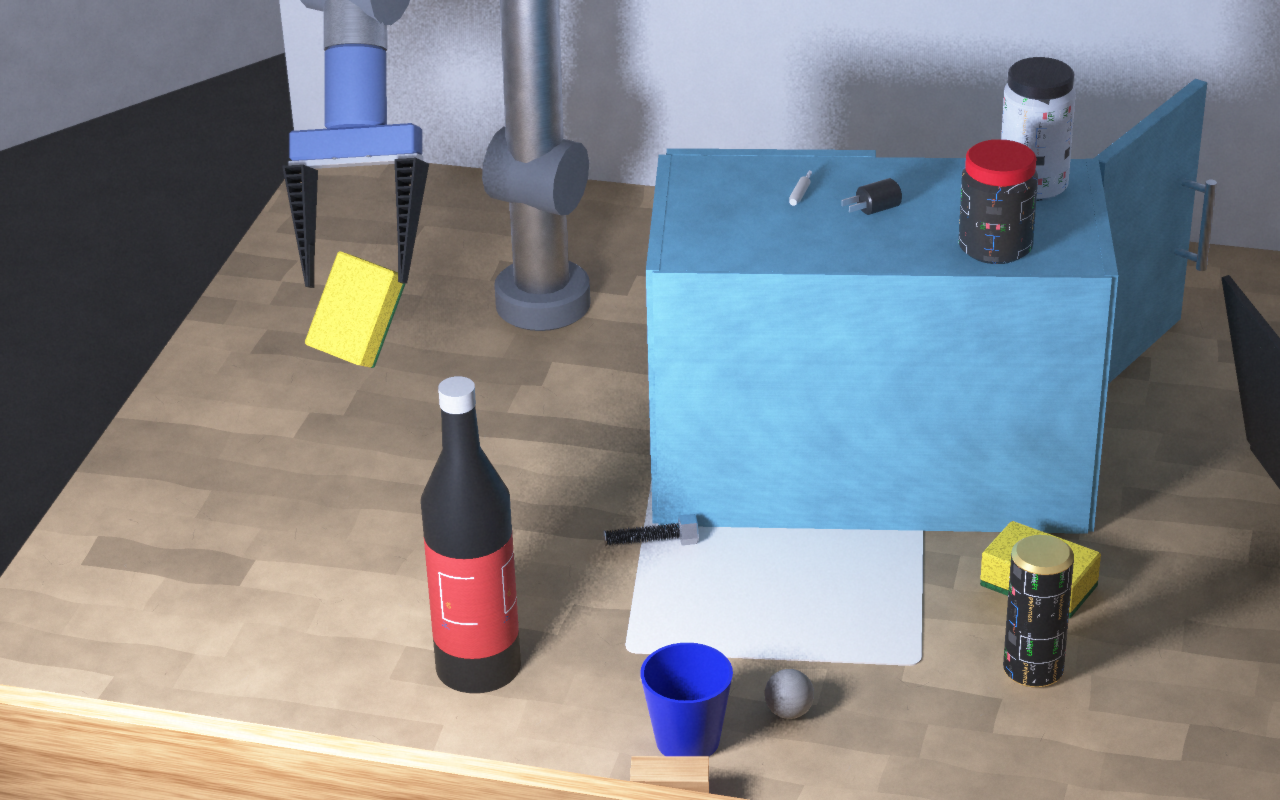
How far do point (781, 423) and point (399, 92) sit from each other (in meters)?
0.84

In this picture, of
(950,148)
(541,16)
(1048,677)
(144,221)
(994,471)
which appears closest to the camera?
(1048,677)

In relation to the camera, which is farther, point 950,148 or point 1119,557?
point 950,148

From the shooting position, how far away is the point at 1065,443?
237.8cm

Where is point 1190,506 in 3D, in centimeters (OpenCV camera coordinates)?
(52.6, 10.2, 246.9)

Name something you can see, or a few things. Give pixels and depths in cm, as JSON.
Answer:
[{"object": "jar", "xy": [1042, 118], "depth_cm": 233.0}, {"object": "charger", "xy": [875, 197], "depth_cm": 235.8}]

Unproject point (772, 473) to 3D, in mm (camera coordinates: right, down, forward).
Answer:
(124, 69, 2418)

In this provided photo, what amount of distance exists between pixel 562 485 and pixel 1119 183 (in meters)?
0.61

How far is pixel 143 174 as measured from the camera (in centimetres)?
432.2

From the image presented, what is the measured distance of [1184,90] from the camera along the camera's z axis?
8.382 feet

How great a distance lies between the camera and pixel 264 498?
8.252 ft

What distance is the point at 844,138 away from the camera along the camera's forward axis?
2.90m

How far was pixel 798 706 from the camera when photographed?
7.254ft

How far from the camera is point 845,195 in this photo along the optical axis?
2.40 meters

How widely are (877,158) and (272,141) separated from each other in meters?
2.14

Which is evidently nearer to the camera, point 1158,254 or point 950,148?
point 1158,254

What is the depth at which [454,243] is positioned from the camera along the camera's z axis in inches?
114.17

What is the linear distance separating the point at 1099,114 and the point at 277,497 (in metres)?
0.98
